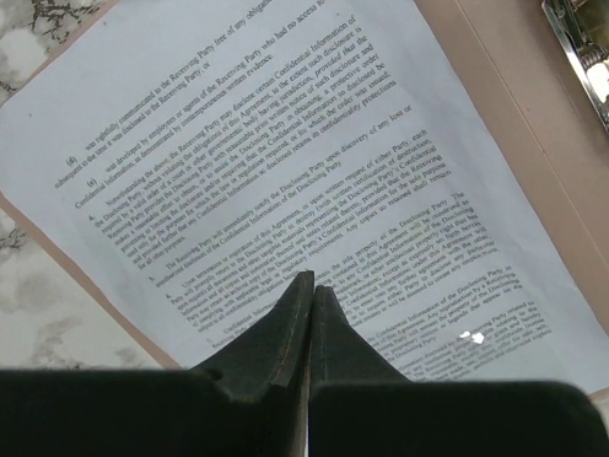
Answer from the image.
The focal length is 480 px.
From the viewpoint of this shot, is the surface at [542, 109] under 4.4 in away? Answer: no
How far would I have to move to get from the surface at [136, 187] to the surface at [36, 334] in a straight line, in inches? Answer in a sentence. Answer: Between the surface at [136, 187] and the surface at [36, 334], the distance is 4.7 in.
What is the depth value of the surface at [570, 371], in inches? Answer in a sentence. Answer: The distance between the camera and the surface at [570, 371] comes out to 10.0 in.
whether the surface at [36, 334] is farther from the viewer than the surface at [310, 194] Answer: yes
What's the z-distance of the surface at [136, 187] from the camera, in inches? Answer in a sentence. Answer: Along the camera's viewing axis, the surface at [136, 187] is 9.5 in out.
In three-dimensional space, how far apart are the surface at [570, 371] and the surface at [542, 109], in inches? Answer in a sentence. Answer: From the surface at [570, 371] to the surface at [542, 109] it is 5.7 in.
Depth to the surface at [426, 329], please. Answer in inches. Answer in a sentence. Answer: The depth of the surface at [426, 329] is 10.0 in.
